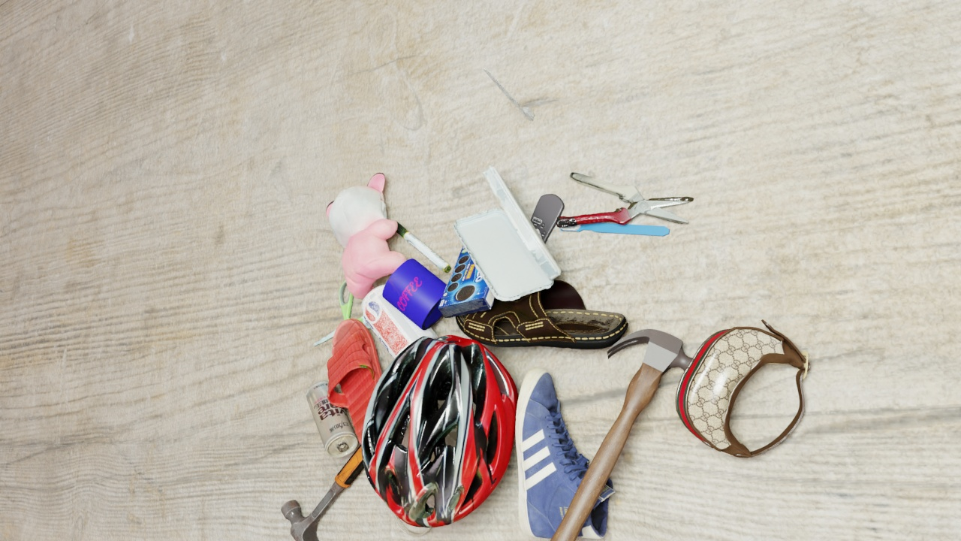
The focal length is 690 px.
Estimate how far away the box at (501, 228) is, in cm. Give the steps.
Edges: (484, 171), (552, 284)
Real size across the view ~ 19.4 cm
Size in the image = sqrt((552 - 484)**2 + (284 - 171)**2) = 132 px
Distance = focal length * real size / size in the image = 690 * 19.4 / 132 = 101.4 cm
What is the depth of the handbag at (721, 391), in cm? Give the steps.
Edges: (744, 326), (744, 457)
Real size across the view ~ 16.1 cm
Size in the image = 457 - 326 = 131 px
Distance = focal length * real size / size in the image = 690 * 16.1 / 131 = 84.8 cm
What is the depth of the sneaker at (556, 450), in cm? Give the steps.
Edges: (542, 369), (549, 538)
Real size across the view ~ 23.0 cm
Size in the image = sqrt((549 - 542)**2 + (538 - 369)**2) = 169 px
Distance = focal length * real size / size in the image = 690 * 23.0 / 169 = 93.9 cm
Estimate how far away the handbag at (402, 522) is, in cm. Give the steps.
Edges: (455, 428), (410, 534)
Real size across the view ~ 18.0 cm
Size in the image = sqrt((455 - 410)**2 + (534 - 428)**2) = 115 px
Distance = focal length * real size / size in the image = 690 * 18.0 / 115 = 108.0 cm
